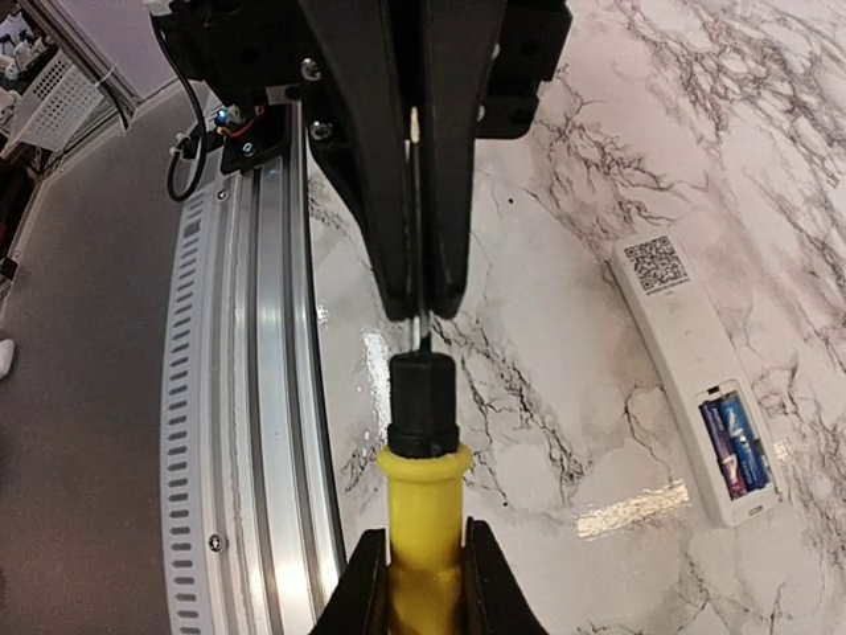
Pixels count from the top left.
Q: how far forward along the gripper's pointing direction is the blue battery at (754, 466) relative to the finger tips
A: 4.4 centimetres.
Q: which way to nudge the arm for the blue battery at (754, 466), left or right
A: Right.
